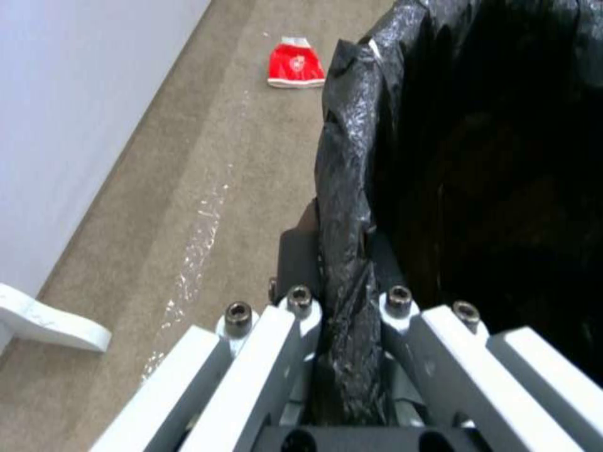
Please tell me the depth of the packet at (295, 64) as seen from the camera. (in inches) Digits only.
34.3
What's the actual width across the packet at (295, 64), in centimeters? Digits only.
15.0
